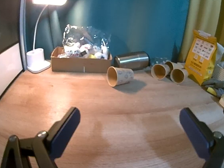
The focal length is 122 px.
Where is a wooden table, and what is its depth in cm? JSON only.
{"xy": [109, 125], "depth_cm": 28.3}
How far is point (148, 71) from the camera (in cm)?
61.3
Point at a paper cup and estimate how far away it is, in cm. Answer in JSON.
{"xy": [120, 76], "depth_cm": 41.5}
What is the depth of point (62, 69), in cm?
45.2
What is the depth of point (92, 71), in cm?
49.5
